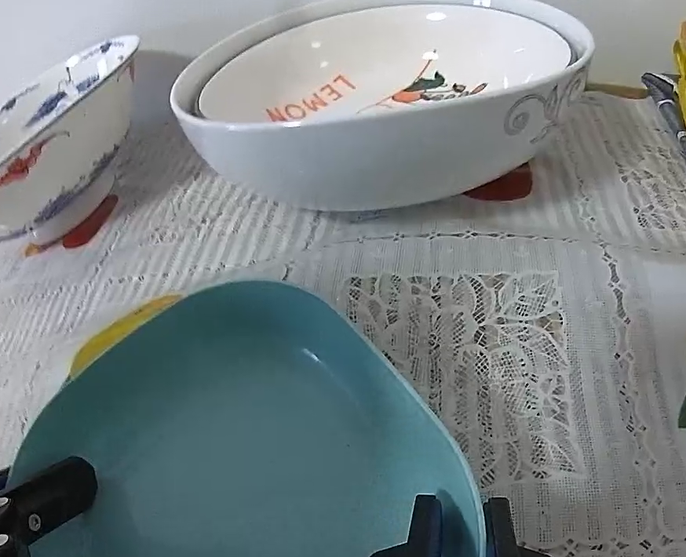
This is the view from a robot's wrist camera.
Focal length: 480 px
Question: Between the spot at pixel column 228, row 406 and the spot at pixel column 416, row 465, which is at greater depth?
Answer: the spot at pixel column 228, row 406

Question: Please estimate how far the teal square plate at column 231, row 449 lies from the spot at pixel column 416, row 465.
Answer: 6.1 centimetres

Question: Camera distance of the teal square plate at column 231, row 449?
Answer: 14.7 centimetres

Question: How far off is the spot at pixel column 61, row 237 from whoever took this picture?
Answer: 28.3 centimetres

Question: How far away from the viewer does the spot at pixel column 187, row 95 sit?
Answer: 21.5 centimetres

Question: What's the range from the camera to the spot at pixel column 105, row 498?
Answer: 14.5 centimetres

